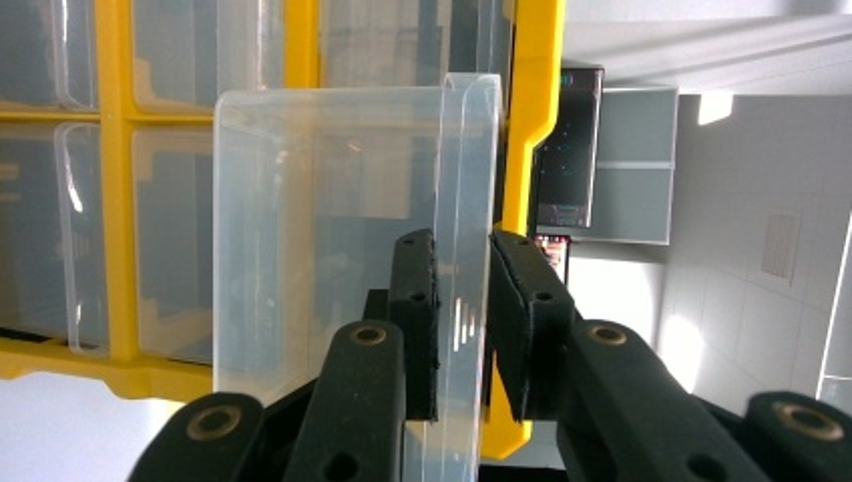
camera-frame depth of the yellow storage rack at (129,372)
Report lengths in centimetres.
20.9
